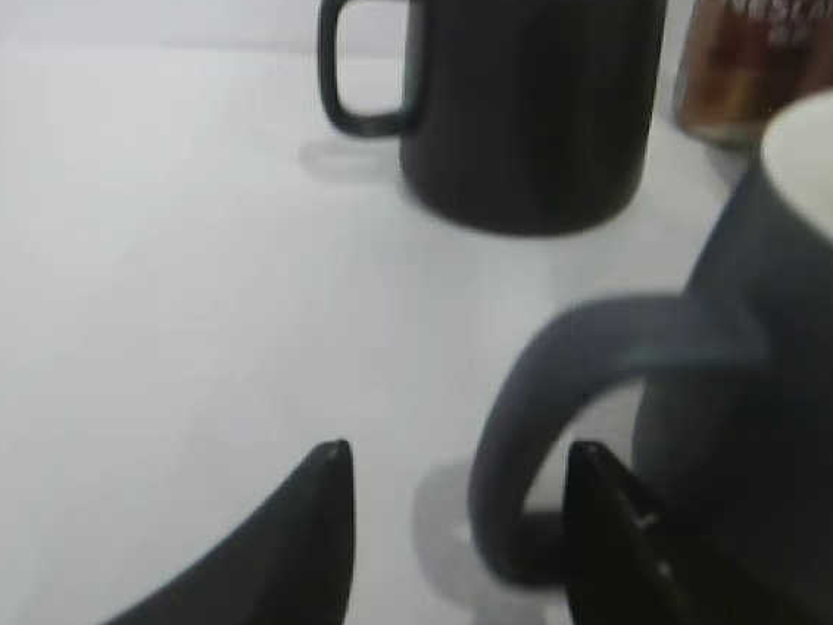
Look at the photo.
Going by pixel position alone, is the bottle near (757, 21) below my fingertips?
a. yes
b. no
b
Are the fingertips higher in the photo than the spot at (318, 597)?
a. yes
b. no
a
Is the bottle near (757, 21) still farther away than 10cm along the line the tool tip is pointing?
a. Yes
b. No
a
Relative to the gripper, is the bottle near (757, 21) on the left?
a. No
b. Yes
a
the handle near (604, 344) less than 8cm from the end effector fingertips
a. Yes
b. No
a
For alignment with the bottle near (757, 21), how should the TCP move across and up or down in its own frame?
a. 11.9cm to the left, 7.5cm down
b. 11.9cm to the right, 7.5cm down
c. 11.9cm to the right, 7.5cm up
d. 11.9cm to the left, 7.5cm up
c
